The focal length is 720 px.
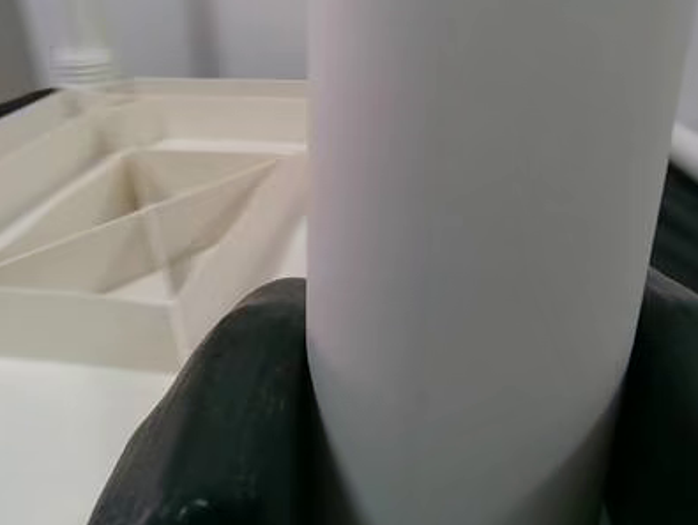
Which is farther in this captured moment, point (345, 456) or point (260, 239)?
point (260, 239)

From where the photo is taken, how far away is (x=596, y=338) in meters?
0.064

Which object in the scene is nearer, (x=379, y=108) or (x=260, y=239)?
(x=379, y=108)

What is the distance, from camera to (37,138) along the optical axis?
501 mm

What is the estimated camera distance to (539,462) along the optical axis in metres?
0.066

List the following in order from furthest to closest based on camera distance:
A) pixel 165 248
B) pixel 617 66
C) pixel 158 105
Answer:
pixel 158 105, pixel 165 248, pixel 617 66

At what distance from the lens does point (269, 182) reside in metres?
0.379

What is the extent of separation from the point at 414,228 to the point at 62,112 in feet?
1.757

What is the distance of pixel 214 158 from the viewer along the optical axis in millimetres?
407

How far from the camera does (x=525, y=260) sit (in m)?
0.059

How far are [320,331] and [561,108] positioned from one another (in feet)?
0.100

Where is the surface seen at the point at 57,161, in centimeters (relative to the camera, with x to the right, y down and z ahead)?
(-19.1, -6.7, 47.2)

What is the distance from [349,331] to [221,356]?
0.013m

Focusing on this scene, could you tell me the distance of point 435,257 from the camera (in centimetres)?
6.0

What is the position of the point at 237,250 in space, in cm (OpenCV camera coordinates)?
(-5.3, -0.7, 34.4)

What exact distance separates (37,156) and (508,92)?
18.23 inches

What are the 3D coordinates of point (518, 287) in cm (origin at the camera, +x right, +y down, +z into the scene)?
(1.4, 0.2, 6.0)

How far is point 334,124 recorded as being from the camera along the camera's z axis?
0.063m

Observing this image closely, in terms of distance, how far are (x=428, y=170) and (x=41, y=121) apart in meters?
0.518

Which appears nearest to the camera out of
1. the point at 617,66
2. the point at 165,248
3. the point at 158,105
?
the point at 617,66

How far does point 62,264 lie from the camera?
32.5 cm

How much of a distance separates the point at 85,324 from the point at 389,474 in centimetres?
24.6

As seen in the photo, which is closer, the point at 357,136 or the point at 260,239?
the point at 357,136
